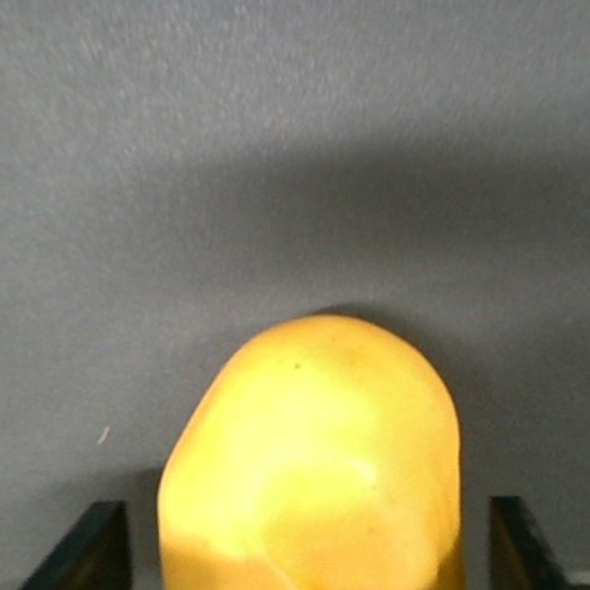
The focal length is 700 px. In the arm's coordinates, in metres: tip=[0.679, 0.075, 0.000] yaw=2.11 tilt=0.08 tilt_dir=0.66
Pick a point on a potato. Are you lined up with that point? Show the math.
Potato: pixel (316, 513)
Where the gripper would land: (311, 551)
Gap right in the image ≈ 0.005 m
Gap up in the image ≈ 0.036 m
Image right, in the arm's axes = (cos(yaw), sin(yaw)) = (cos(2.11), sin(2.11)) = (-0.513, 0.858)
Image up, in the arm's axes = (-sin(yaw), cos(yaw)) = (-0.858, -0.513)
Move = gap right × image right + gap up × image up = 0.005 × (-0.513, 0.858) + 0.036 × (-0.858, -0.513) = (-0.033, -0.014) m
New position = tip + move = (0.679, 0.075) + (-0.033, -0.014) = (0.646, 0.061) m
Length of the move = √((-0.033)² + (-0.014)²) = 0.036 m
Lined up (within 0.02 m)? 0.036 ≥ 0.02, so no
